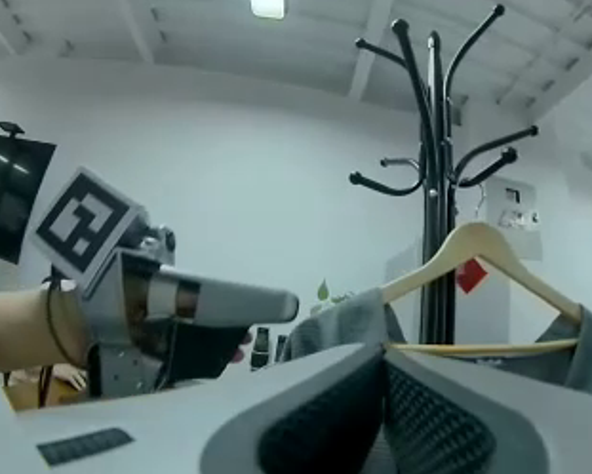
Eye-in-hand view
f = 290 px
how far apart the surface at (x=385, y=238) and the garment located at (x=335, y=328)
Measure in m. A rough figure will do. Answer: 1.6
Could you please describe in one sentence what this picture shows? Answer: A gripper's jaws are in the foreground of a white-walled room, with a grey garment on a hanger, a coat stand, and another handheld device bearing a black-and-white square marker at the left.
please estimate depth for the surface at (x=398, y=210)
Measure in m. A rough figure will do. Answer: 1.8
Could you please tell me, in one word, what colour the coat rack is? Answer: Black
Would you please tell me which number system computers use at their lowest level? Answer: Binary (base 2)
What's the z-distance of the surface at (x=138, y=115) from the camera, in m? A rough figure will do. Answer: 2.1
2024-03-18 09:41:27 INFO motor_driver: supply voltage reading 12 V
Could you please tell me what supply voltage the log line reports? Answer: 12 V
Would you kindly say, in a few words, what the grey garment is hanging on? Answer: A wooden hanger
